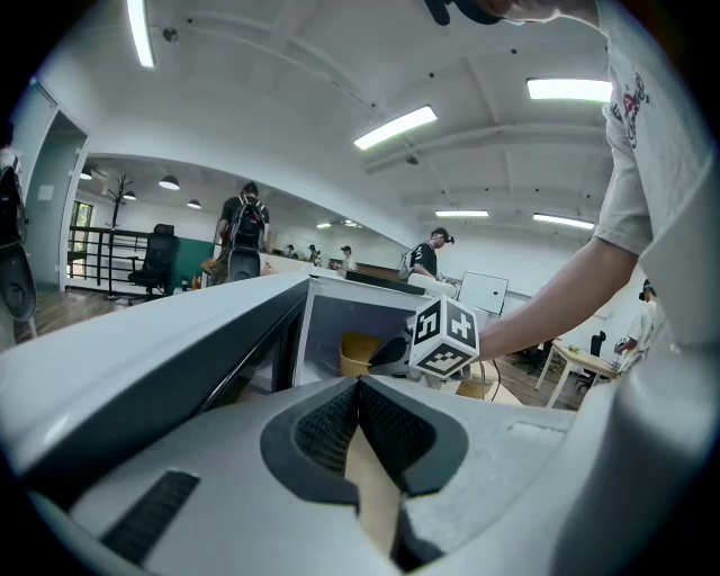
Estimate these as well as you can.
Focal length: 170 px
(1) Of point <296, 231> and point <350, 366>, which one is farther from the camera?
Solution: Point <296, 231> is further away.
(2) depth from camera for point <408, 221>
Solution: I'd estimate 16.2 feet.
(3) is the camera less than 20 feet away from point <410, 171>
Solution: yes
